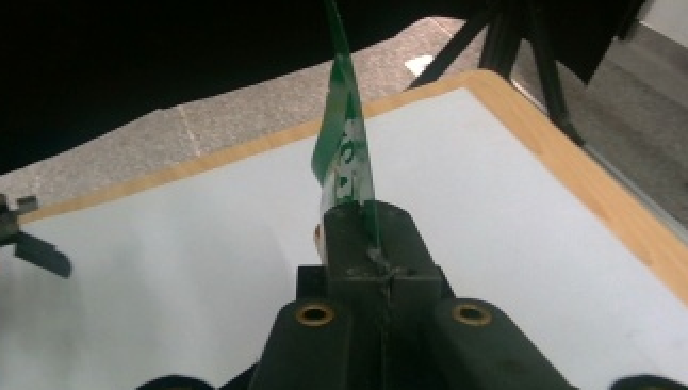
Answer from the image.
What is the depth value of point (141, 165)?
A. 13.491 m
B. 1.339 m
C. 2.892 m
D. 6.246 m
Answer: B. 1.339 m
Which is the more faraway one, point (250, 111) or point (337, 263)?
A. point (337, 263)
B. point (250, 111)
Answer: B. point (250, 111)
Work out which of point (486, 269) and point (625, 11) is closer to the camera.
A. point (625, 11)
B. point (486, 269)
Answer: B. point (486, 269)
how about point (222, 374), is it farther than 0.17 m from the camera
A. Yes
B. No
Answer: A. Yes
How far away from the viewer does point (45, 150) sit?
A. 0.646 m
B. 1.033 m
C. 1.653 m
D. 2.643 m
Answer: B. 1.033 m
